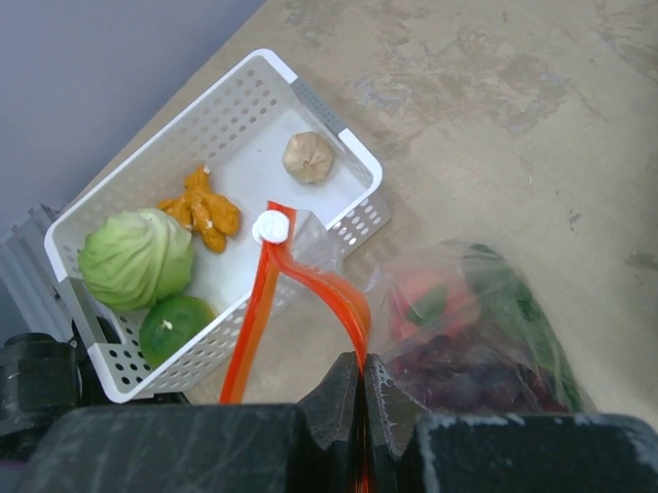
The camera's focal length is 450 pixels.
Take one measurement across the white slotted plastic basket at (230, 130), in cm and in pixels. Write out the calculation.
Real size ≈ 29.8 cm
Edge pixels: (82, 338), (339, 119)
Size in pixels = √((339 − 82)² + (338 − 119)²) = 338 px
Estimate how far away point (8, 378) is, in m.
0.326
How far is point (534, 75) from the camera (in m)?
0.446
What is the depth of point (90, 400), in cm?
37.3
